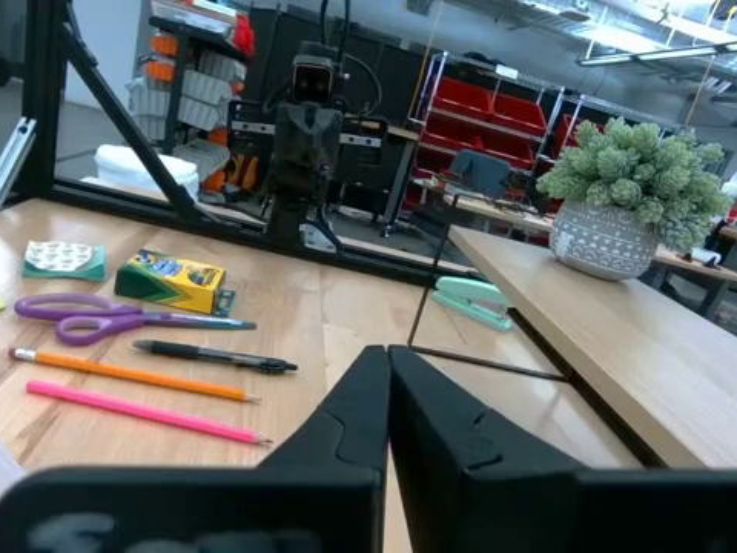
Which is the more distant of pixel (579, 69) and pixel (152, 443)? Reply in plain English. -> My answer is pixel (579, 69).
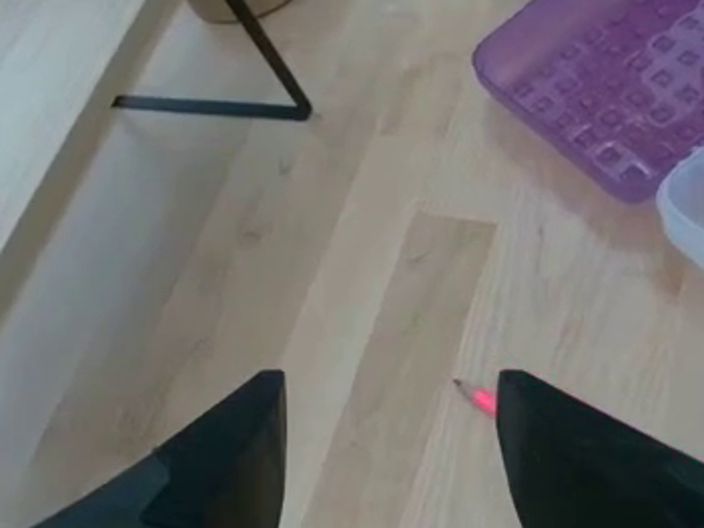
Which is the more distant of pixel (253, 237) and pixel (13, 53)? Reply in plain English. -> My answer is pixel (253, 237).
